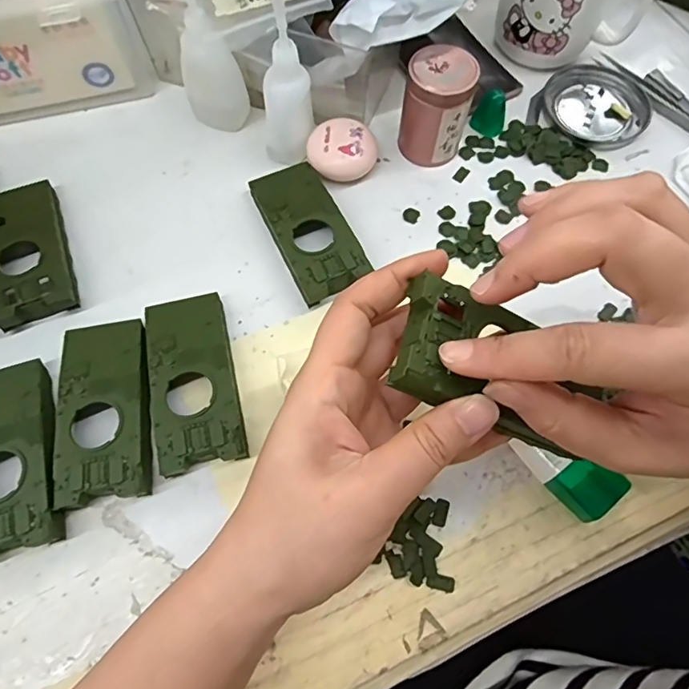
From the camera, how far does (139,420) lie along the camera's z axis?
278 millimetres

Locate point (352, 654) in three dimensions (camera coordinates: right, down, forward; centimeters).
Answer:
(0.4, 15.2, 25.1)

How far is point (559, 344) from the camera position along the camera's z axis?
161mm

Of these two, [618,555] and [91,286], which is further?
[91,286]

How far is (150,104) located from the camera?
1.301ft

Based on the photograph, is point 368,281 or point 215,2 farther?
point 215,2

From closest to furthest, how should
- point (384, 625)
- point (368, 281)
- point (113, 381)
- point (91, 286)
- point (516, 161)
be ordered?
point (368, 281), point (384, 625), point (113, 381), point (91, 286), point (516, 161)

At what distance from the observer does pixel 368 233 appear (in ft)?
1.147

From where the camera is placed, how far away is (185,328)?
0.303 meters

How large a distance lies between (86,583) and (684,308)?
11.52 inches

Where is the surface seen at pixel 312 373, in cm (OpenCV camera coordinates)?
(-1.2, 1.1, 19.0)

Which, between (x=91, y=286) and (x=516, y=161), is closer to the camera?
(x=91, y=286)

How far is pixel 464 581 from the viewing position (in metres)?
0.264

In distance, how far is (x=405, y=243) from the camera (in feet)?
1.137

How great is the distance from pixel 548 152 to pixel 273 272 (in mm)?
219

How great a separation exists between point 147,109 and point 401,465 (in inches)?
14.04

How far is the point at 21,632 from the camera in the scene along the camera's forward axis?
10.06 inches

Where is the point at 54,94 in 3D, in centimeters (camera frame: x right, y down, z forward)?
(-21.2, -18.3, 37.5)

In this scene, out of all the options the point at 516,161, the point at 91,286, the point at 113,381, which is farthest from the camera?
the point at 516,161

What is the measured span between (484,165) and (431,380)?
246 mm

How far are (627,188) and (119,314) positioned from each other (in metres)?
0.276

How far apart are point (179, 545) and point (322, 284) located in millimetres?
166

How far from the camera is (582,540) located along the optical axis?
0.271 meters
